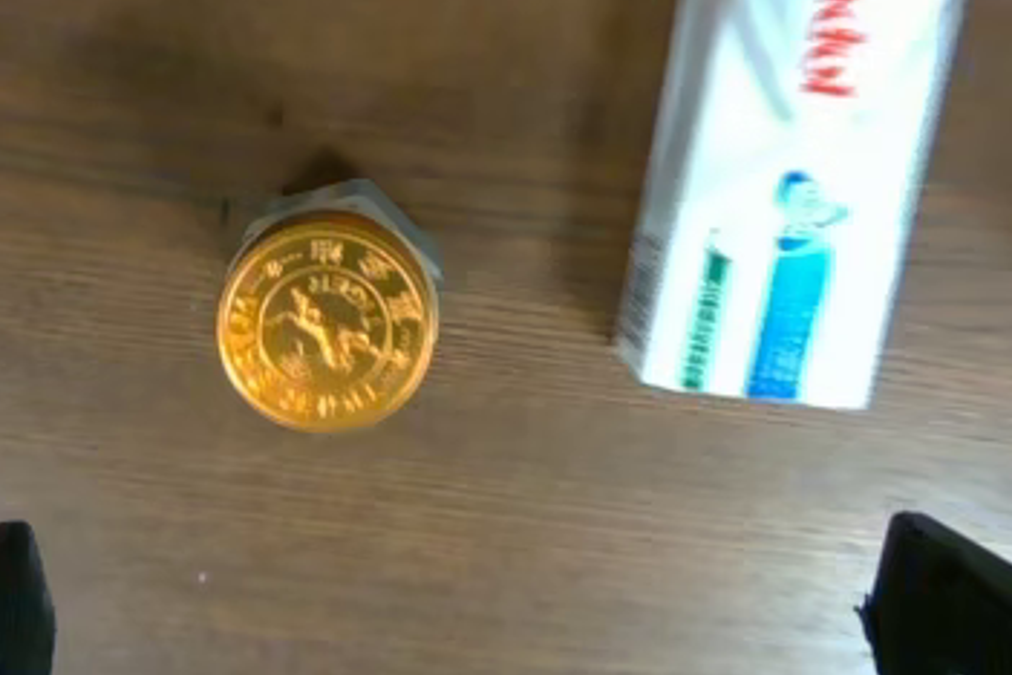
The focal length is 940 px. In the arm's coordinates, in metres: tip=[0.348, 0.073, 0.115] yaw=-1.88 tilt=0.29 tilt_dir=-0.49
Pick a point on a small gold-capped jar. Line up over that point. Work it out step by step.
Small gold-capped jar: pixel (330, 307)
Where the gripper would land: (440, 355)
Offset right in the image ≈ -0.020 m
Offset up in the image ≈ 0.009 m
Image right, in the arm's axes = (cos(yaw), sin(yaw)) = (cos(-1.88), sin(-1.88)) = (-0.304, -0.953)
Image up, in the arm's axes = (-sin(yaw), cos(yaw)) = (0.953, -0.304)
Move = offset right × image right + offset up × image up = -0.020 × (-0.304, -0.953) + 0.009 × (0.953, -0.304) = (0.015, 0.016) m
Goal = tip + move = (0.348, 0.073) + (0.015, 0.016) = (0.363, 0.089) m
Distance to move = √(0.015² + 0.016²) = 0.022 m
Lined up to begin with (within 0.02 m)? 0.022 ≥ 0.02, so no
